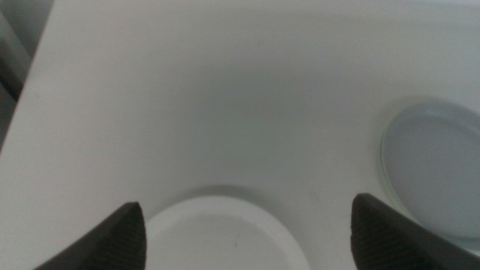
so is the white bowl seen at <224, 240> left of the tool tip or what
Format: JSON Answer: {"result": true}
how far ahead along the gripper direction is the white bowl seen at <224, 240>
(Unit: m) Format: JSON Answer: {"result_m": 0.187}
